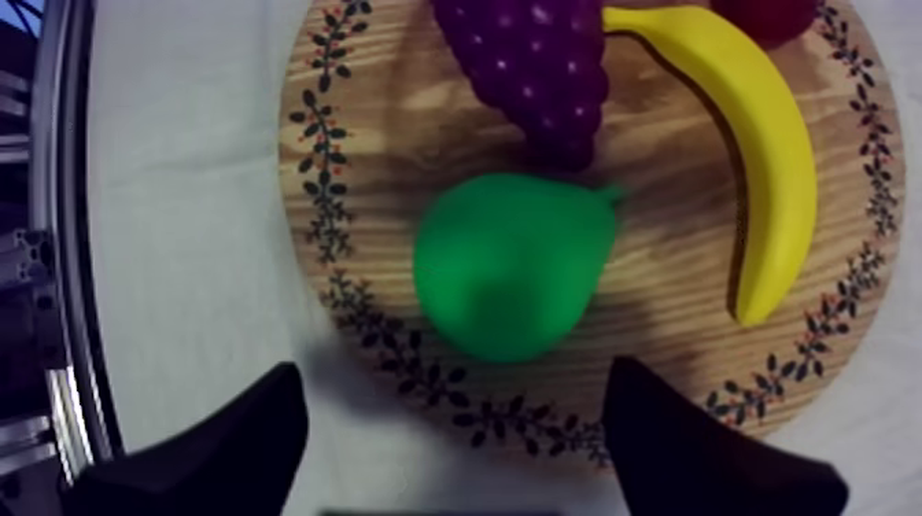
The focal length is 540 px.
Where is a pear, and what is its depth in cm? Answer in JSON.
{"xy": [512, 264], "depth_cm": 16.6}
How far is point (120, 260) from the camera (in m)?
0.23
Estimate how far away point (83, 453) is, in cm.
23.3
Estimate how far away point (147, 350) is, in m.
0.23
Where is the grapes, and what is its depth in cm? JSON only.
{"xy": [527, 63], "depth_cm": 18.2}
